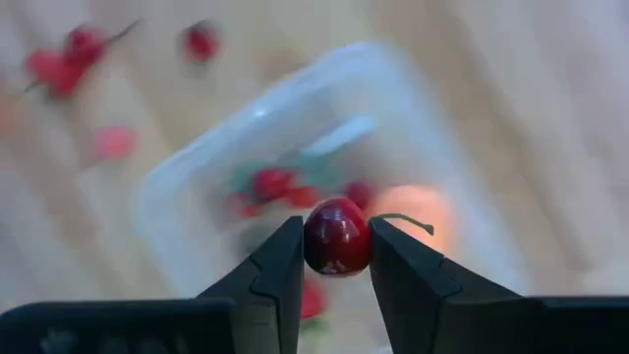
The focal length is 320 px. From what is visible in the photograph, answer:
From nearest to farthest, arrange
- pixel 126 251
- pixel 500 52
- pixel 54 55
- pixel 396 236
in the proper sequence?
1. pixel 396 236
2. pixel 500 52
3. pixel 54 55
4. pixel 126 251

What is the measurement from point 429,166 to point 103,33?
27.6 centimetres

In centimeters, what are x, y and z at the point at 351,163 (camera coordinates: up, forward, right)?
(1.1, 24.1, 2.9)

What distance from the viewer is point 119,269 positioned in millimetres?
282

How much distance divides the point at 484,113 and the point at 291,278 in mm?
210

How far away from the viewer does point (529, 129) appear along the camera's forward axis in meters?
0.22

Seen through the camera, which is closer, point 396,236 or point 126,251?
point 396,236

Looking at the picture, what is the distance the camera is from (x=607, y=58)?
0.688 ft

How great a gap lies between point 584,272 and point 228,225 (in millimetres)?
269

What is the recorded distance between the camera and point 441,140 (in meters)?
0.23

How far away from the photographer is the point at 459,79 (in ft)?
0.73

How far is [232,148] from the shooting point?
252 mm

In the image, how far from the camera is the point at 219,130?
0.25 metres

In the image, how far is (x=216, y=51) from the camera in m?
0.24

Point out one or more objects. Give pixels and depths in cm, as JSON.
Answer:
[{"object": "dark red cherry", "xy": [336, 227], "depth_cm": 9.5}]

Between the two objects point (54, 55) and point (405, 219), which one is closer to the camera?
point (405, 219)

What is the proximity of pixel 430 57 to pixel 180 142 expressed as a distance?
201mm

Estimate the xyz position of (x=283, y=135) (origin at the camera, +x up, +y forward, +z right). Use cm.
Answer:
(3.3, 24.5, -2.3)
